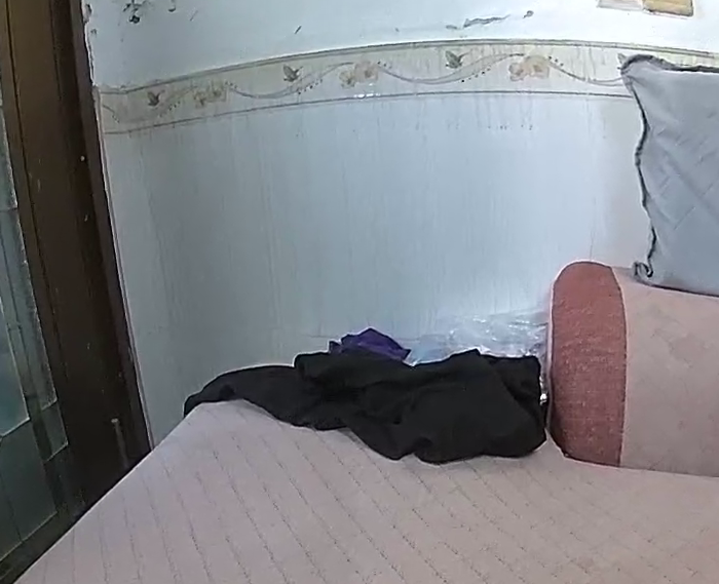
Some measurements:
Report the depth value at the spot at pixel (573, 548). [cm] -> 57.3
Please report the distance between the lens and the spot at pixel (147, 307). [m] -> 1.230
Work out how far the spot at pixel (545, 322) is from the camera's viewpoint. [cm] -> 97.2
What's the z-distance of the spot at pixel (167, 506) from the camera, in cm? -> 66.1
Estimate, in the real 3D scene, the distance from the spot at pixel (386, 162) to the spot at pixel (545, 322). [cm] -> 37.6
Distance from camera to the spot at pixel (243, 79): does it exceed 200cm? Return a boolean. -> False
